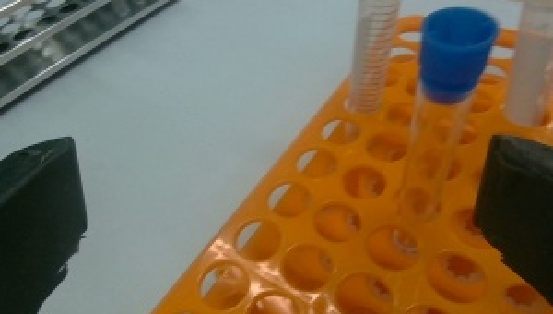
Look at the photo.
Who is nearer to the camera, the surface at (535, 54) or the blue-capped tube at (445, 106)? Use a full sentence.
Of the two, the surface at (535, 54) and the blue-capped tube at (445, 106), the one nearest the camera is the blue-capped tube at (445, 106).
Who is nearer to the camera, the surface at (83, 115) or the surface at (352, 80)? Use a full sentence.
Of the two, the surface at (83, 115) and the surface at (352, 80), the one nearest the camera is the surface at (352, 80).
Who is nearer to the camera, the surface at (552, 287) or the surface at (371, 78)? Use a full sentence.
Of the two, the surface at (552, 287) and the surface at (371, 78), the one nearest the camera is the surface at (552, 287).
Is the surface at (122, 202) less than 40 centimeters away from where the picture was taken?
Yes.
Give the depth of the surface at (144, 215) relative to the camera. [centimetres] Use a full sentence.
Seen from the camera, the surface at (144, 215) lies at a depth of 23.5 centimeters.
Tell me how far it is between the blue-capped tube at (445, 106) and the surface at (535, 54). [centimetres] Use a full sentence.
The blue-capped tube at (445, 106) and the surface at (535, 54) sit about 7.7 centimeters from each other.
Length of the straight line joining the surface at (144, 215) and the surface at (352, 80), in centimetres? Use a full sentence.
The 3D distance between the surface at (144, 215) and the surface at (352, 80) comes to 14.1 centimeters.
